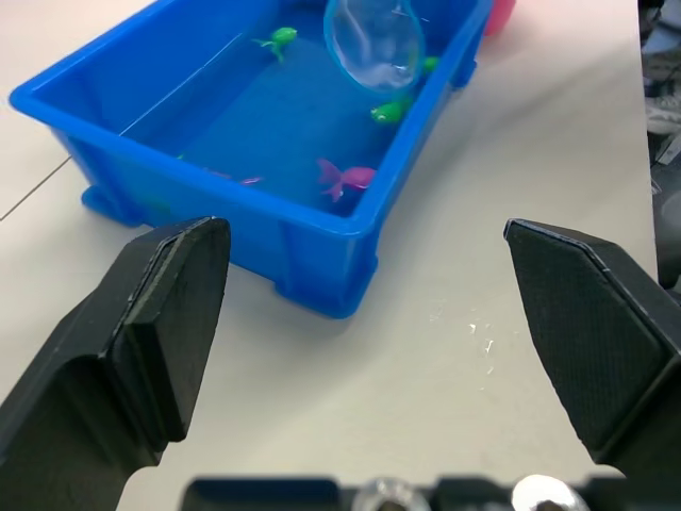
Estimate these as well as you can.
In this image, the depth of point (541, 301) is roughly 3.3 in.
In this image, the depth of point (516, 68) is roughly 15.2 in.
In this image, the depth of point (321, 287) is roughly 8.5 in.
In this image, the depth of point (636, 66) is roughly 15.8 in.
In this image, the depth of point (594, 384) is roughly 2.7 in.
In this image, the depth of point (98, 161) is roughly 8.6 in.
